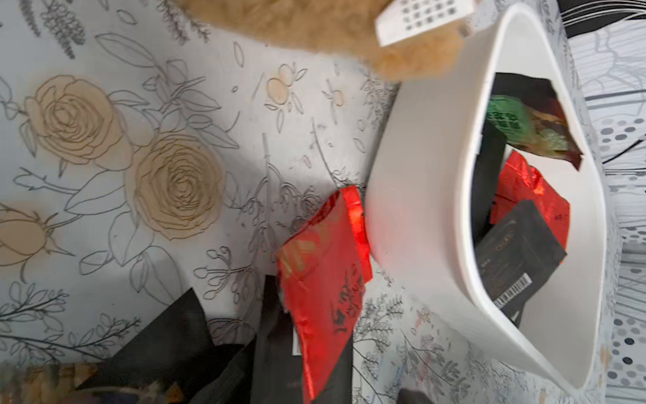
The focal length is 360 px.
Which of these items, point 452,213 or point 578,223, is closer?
point 452,213

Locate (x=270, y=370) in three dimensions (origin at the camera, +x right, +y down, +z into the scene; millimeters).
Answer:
(-22, 63, 140)

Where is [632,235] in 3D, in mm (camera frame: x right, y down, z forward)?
(573, 59, 757)

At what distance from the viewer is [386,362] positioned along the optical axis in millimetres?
225

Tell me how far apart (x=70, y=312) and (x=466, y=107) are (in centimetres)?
17.5

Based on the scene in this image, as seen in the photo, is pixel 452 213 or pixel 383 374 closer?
pixel 452 213

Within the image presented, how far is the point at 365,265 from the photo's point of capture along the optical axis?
207 millimetres

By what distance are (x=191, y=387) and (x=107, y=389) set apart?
0.03 meters

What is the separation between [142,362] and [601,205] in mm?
366

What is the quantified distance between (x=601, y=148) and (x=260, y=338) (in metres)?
0.69

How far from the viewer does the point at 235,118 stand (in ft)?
0.50

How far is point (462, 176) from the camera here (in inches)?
6.16

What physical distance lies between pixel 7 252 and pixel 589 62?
25.85 inches

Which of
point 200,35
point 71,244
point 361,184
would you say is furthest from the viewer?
point 361,184

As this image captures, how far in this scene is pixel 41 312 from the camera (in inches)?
3.92

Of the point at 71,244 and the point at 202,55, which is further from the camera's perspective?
the point at 202,55

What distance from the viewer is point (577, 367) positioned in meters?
0.29

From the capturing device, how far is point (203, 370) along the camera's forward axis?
12.5 cm

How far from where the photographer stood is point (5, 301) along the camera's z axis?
0.306 feet

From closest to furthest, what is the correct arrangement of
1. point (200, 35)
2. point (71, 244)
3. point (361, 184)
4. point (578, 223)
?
1. point (71, 244)
2. point (200, 35)
3. point (361, 184)
4. point (578, 223)

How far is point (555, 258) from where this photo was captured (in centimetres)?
27.4

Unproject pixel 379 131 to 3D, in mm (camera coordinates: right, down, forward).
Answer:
(33, -40, 225)

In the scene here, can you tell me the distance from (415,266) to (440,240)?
0.03 metres
